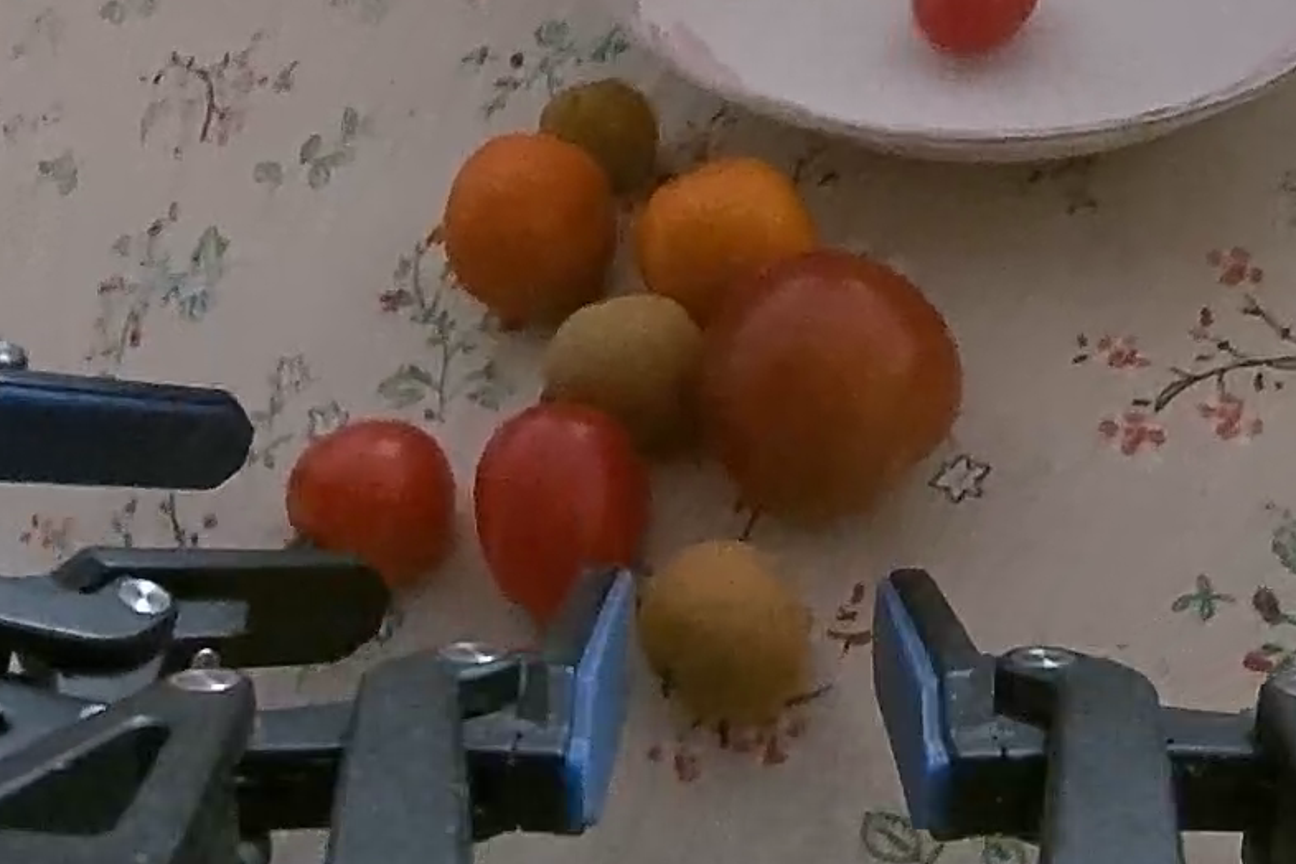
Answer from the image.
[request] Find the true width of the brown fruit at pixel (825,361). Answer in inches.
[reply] 1.7in
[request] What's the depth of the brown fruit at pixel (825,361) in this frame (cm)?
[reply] 18.9cm
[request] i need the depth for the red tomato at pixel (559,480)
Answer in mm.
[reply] 191mm
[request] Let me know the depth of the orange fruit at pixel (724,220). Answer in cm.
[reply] 22.2cm
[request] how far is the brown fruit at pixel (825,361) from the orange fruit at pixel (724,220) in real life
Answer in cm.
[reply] 4.4cm
